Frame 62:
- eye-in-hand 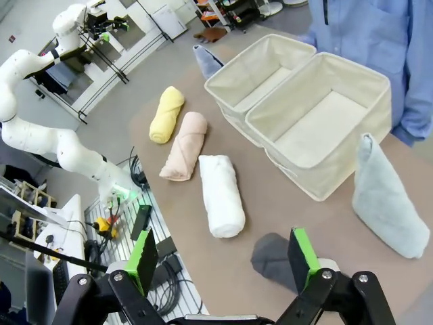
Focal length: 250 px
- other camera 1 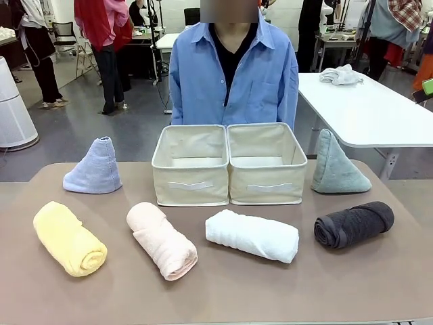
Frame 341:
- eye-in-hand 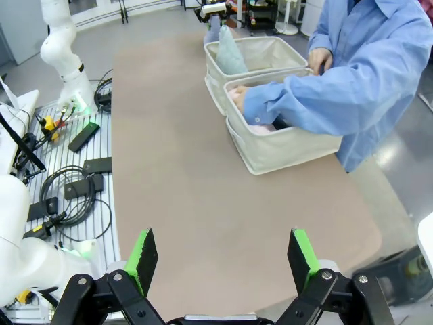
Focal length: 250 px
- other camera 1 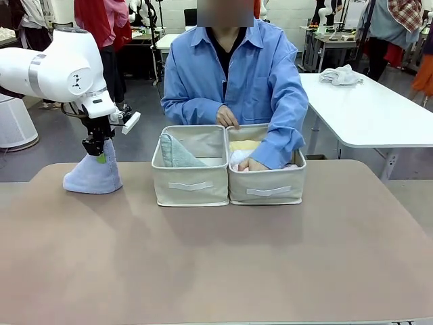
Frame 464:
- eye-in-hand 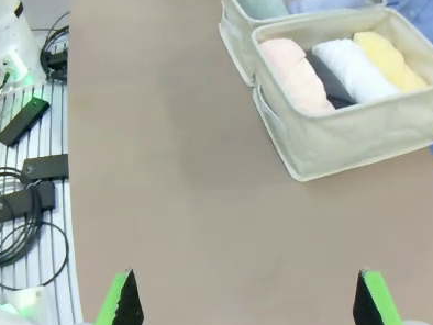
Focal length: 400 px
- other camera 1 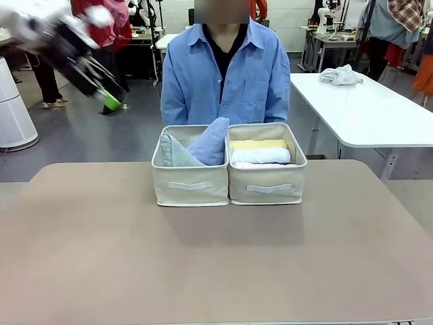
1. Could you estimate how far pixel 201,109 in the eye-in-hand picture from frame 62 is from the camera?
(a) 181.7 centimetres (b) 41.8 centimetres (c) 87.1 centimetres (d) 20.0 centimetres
c
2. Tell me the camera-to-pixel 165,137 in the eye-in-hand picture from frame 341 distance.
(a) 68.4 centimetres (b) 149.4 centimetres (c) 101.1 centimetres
a
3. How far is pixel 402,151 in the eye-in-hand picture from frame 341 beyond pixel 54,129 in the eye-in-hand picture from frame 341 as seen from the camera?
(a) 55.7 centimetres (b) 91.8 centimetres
b
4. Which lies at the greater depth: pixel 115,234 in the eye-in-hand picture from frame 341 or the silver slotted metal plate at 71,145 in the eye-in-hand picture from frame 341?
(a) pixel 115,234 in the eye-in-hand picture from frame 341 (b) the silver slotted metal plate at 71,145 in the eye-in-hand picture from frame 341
b
